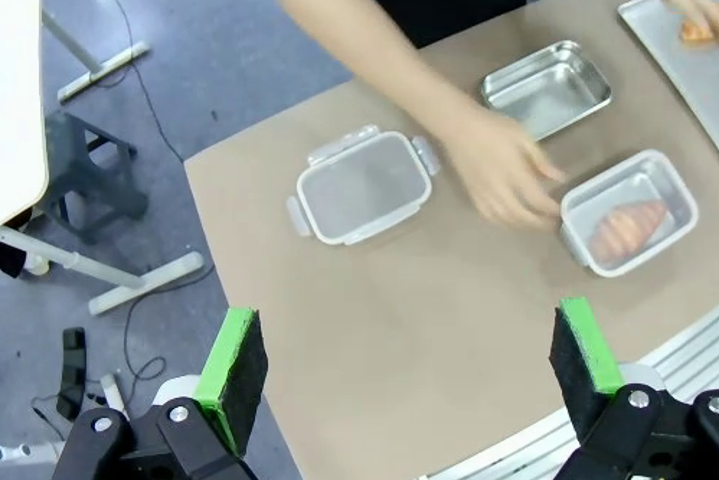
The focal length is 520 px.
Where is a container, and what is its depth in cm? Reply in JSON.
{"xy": [644, 178], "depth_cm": 75.1}
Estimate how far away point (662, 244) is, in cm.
66.5
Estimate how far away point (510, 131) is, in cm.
60.6
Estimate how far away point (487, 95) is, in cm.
78.9
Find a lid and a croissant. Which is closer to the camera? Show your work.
Lid: pixel (366, 182), depth ≈ 78.1 cm
Croissant: pixel (626, 229), depth ≈ 69.0 cm
Comparison: 69.0 < 78.1
Closer: croissant
